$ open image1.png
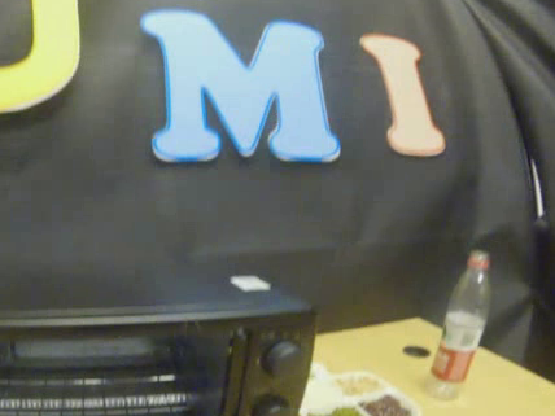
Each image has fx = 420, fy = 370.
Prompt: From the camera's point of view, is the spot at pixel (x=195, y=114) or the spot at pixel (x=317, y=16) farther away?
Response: The spot at pixel (x=317, y=16).

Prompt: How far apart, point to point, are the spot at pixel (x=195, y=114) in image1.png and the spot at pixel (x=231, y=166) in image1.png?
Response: 0.113 metres.

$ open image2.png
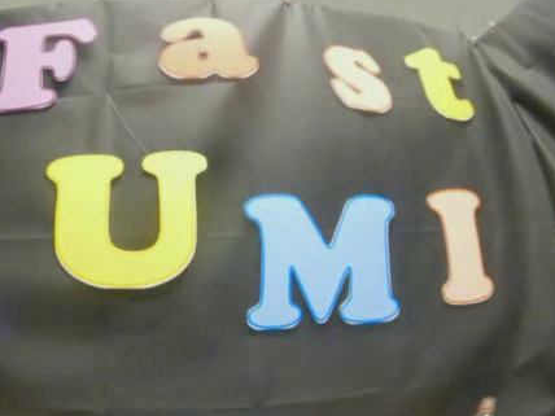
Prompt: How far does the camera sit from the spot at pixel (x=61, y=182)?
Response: 0.813 metres.

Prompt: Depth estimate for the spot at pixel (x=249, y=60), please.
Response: 1.088 metres.

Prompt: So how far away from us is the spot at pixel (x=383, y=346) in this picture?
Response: 0.890 metres.

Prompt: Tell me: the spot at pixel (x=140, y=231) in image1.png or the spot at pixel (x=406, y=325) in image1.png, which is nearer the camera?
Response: The spot at pixel (x=140, y=231) in image1.png.

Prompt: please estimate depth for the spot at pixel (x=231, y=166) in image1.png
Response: 0.695 metres.

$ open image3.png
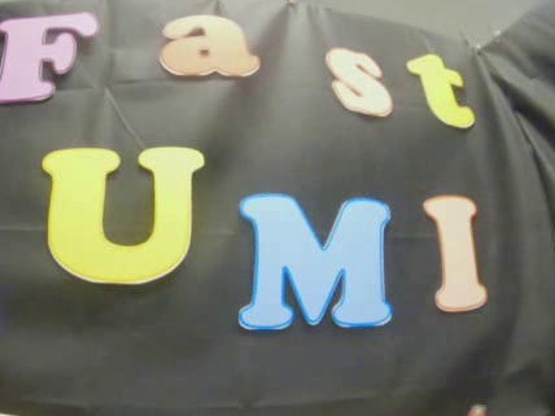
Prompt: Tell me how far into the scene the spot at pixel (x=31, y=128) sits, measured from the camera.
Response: 0.834 metres.

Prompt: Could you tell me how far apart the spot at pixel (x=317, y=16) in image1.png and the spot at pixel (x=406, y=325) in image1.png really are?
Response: 0.741 metres.

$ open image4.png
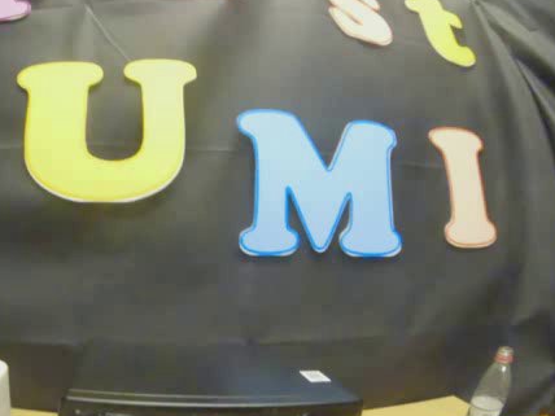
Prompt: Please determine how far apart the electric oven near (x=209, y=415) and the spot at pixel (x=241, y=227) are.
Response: 0.437 metres.

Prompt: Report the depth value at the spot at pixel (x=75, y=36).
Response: 0.743 metres.

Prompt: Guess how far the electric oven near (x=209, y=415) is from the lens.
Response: 0.385 metres.

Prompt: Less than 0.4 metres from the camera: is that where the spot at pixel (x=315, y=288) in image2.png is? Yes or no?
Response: No.

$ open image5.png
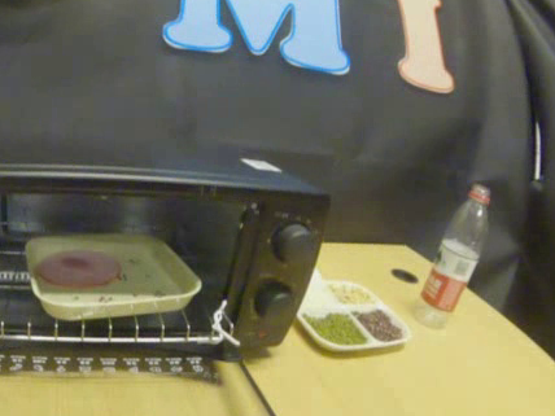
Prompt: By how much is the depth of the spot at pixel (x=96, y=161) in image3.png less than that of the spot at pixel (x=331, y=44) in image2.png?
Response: 0.356 metres.

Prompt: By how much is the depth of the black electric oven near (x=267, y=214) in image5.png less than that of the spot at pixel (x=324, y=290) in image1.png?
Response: 0.429 metres.

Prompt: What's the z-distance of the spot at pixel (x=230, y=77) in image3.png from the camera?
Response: 1.039 metres.

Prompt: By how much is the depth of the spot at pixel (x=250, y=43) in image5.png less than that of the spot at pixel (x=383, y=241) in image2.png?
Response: 0.321 metres.

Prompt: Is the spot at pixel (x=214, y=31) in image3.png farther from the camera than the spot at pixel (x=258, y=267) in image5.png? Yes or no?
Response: Yes.

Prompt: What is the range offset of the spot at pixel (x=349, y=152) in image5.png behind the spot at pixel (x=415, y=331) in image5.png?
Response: 0.251 metres.

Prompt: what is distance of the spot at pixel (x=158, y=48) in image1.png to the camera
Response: 0.654 metres.

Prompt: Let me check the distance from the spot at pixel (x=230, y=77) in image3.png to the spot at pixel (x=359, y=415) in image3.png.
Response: 0.955 metres.

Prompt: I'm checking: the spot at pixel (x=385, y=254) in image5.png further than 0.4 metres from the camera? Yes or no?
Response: Yes.

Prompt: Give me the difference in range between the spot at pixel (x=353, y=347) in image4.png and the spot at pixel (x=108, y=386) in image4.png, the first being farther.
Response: 0.438 metres.

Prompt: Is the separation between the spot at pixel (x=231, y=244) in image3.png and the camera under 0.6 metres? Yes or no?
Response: No.

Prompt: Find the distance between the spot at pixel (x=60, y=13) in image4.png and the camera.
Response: 0.747 metres.

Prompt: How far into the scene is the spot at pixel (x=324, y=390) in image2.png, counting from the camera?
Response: 0.819 metres.

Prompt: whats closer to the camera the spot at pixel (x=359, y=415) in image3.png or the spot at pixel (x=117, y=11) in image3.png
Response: The spot at pixel (x=359, y=415) in image3.png.

